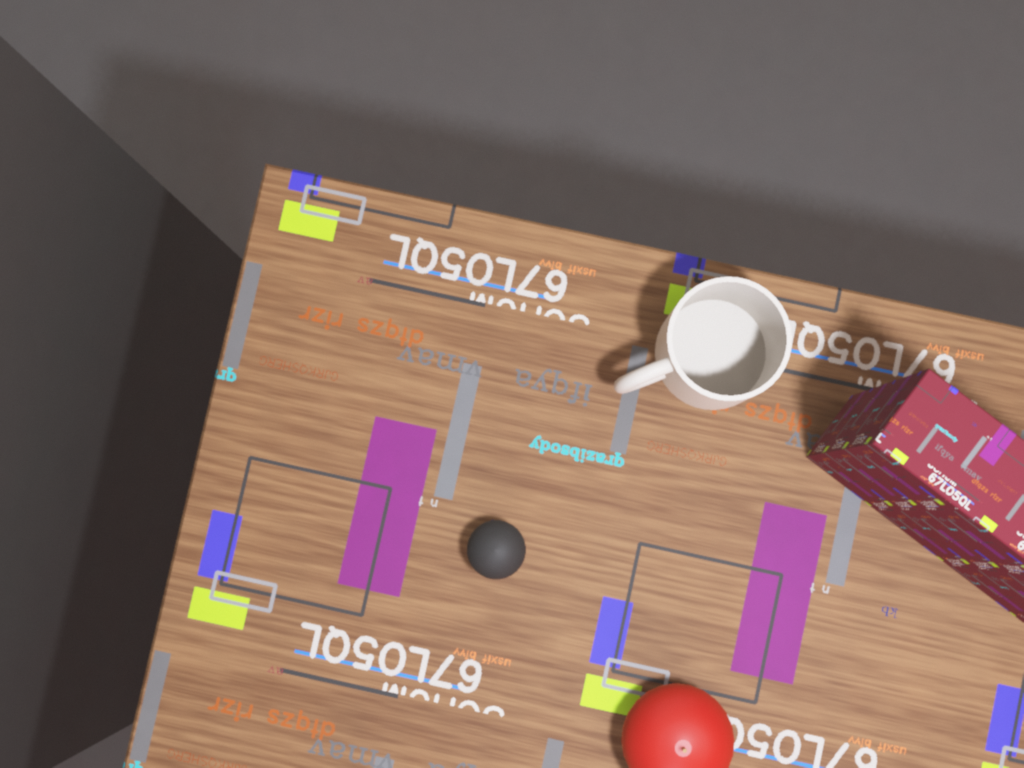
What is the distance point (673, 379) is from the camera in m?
1.028

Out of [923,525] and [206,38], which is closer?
[923,525]

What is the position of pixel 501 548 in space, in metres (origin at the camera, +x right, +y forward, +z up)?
(-0.007, 1.032, -0.108)

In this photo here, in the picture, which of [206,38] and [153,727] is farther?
[206,38]

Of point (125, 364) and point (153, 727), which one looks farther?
point (125, 364)

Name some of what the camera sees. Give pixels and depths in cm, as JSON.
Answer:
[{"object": "mug", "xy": [718, 345], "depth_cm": 107.8}]

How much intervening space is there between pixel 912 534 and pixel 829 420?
9.4cm

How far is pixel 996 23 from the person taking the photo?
1.845 m

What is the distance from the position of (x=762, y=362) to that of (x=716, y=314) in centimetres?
4.6

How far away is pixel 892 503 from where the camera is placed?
3.284 ft

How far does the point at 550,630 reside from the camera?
1.067 m

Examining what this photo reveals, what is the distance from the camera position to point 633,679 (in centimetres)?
106.4

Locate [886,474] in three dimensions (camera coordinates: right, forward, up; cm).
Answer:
(22.1, 92.6, -5.3)

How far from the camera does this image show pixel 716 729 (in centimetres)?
100.2

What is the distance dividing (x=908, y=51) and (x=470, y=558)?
106.7 centimetres

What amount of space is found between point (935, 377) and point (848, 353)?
0.208 metres

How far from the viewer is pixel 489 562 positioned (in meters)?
1.033

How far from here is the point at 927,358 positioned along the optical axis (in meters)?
1.081
